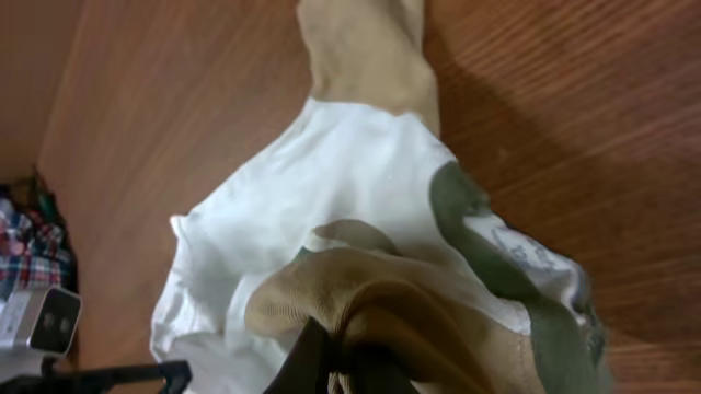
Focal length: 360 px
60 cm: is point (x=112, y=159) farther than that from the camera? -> No
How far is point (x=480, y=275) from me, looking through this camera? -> About 12.6 cm
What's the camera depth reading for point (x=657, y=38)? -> About 11.2 cm
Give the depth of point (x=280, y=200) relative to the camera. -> About 22.8 cm
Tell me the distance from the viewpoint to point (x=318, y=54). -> About 18.3 cm
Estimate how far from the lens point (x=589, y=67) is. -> About 12.3 cm
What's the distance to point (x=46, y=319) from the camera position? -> About 24.2 cm
